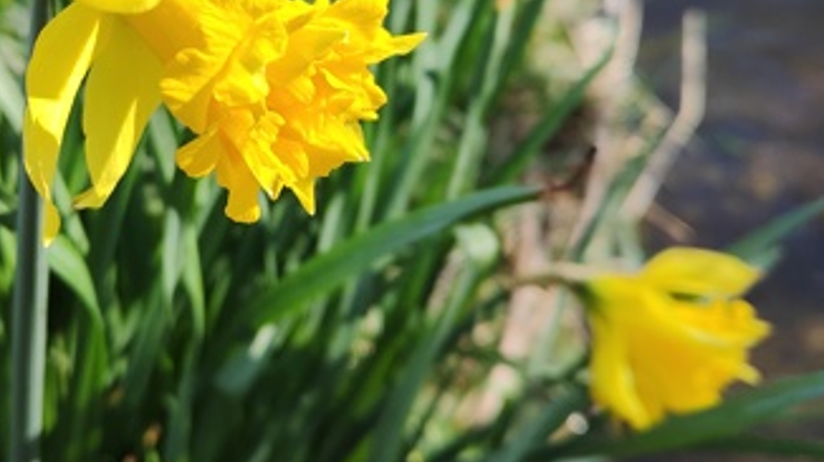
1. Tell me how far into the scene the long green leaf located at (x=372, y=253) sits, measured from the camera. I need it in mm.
343 mm
